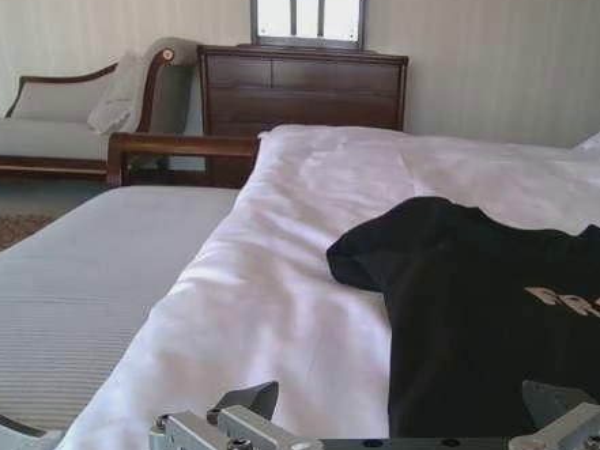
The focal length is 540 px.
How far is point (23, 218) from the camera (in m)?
2.654
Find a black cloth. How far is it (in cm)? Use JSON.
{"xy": [495, 306], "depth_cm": 45.2}
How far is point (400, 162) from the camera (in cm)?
109.8
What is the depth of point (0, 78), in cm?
331.9
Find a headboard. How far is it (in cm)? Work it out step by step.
Position in the image: (256, 89)
Opposite edges: (203, 90), (405, 95)
Span in the image = sqrt((405 - 203)^2 + (95 - 90)^2) = 202 px
True span ≈ 112.8 cm
Distance = focal length * true span / span in the image = 540 * 112.8 / 202 = 301.5 cm
